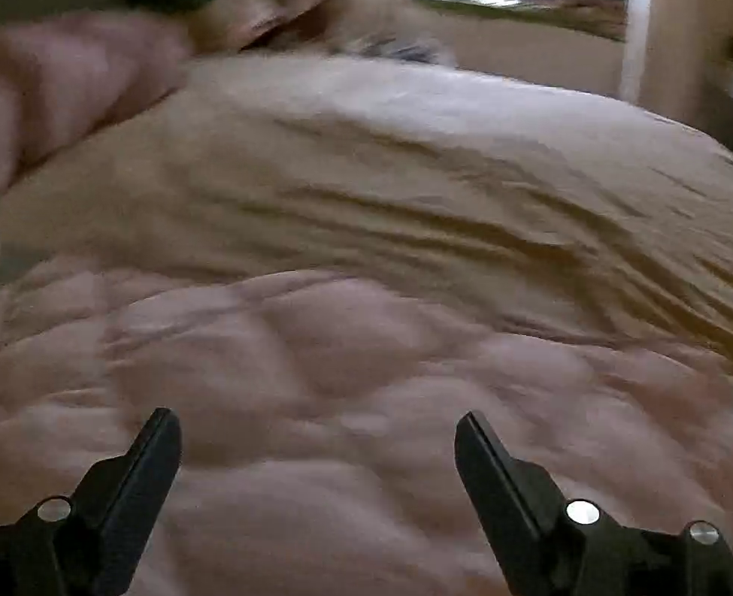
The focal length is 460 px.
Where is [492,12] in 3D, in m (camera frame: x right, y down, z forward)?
(0.701, -1.497, 2.039)

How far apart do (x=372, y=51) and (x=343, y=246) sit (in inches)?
72.97

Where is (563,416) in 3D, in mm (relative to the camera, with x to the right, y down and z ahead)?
(123, 72, 260)

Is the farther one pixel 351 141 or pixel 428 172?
pixel 351 141

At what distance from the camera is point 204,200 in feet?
1.723

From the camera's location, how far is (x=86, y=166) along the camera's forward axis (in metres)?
0.639

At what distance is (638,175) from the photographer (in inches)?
25.83

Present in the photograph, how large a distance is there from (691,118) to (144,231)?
104.18 inches

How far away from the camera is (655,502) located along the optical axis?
0.198 meters

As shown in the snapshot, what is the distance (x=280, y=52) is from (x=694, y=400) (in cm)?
173.7

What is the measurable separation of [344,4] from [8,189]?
6.364ft

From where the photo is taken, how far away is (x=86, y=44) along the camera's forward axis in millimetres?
686

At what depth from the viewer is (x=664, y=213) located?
547 mm

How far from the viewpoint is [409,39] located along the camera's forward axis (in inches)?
81.32

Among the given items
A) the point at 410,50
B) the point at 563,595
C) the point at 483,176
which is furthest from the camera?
the point at 410,50

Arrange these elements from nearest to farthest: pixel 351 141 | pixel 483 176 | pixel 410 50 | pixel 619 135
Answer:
pixel 483 176 → pixel 351 141 → pixel 619 135 → pixel 410 50

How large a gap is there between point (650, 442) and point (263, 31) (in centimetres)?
185.1

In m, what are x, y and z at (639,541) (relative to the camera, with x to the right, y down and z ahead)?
(0.055, 0.047, 0.070)

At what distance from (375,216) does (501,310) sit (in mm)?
184

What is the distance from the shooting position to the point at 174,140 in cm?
72.0

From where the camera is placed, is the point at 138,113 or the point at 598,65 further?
the point at 598,65

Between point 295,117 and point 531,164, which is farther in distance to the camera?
point 295,117

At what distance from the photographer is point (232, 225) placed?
477 mm
